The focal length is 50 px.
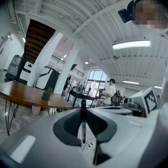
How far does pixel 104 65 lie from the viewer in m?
2.859

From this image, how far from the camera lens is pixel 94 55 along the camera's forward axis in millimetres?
2236

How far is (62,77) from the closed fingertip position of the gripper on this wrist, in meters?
1.441

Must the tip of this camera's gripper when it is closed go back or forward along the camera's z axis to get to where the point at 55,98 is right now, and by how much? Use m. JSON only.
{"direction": "forward", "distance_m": 0.601}

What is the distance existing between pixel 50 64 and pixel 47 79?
5.500 metres

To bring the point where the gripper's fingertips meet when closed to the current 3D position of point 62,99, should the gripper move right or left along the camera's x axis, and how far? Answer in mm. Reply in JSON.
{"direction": "left", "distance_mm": 390}

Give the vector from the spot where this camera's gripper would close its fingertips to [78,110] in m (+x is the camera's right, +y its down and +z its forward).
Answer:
(-0.015, 0.001, -0.018)

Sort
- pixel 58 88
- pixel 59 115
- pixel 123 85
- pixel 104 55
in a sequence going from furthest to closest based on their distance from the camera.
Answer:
pixel 123 85, pixel 104 55, pixel 58 88, pixel 59 115

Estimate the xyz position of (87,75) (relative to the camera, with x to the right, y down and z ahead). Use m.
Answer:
(0.536, -1.375, 8.361)

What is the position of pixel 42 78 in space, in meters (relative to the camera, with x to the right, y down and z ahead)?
(-1.384, -0.195, 1.365)

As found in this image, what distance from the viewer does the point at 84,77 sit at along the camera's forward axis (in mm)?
8418

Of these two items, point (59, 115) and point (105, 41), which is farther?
point (105, 41)

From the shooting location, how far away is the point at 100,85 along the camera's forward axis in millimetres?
6656

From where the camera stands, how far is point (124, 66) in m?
2.221

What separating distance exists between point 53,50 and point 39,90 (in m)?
3.199

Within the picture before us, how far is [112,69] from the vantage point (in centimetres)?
303.9

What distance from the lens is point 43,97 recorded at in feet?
1.625

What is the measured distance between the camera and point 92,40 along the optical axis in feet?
5.017

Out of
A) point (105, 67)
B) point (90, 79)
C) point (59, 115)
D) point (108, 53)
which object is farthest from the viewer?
point (90, 79)

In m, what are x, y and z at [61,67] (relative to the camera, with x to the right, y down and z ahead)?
(-3.121, -2.276, 6.332)

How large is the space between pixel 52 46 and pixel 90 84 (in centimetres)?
667.9

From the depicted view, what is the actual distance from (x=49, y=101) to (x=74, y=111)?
623mm

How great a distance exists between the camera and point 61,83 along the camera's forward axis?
1382 millimetres

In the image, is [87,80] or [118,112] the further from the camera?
[87,80]

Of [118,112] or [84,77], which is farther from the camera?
[84,77]

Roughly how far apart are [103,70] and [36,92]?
3.379 metres

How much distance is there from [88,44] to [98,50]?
543 mm
